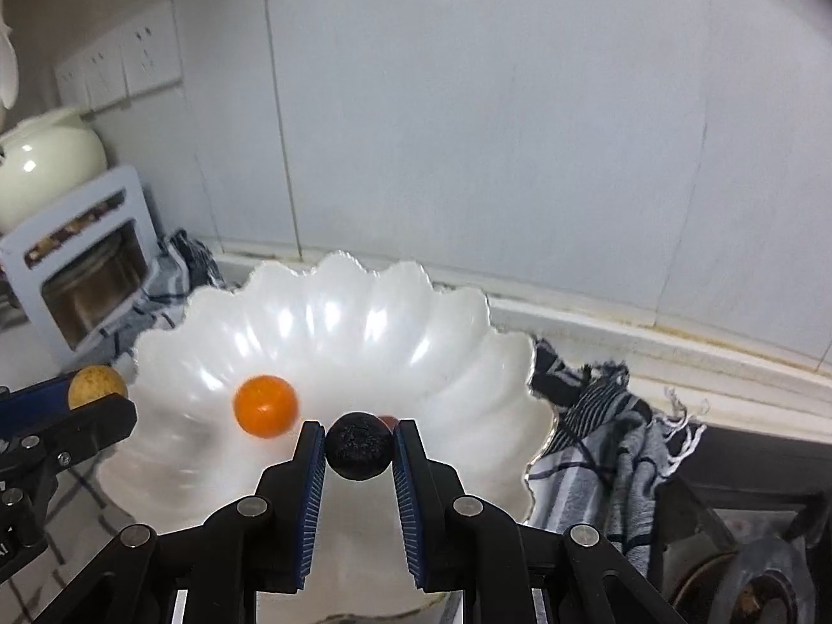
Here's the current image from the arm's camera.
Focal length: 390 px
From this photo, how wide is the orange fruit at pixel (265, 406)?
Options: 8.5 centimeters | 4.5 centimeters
4.5 centimeters

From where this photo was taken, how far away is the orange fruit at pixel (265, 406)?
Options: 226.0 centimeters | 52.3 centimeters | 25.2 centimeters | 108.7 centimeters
25.2 centimeters

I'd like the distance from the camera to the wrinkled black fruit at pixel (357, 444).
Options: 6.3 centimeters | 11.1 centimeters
11.1 centimeters

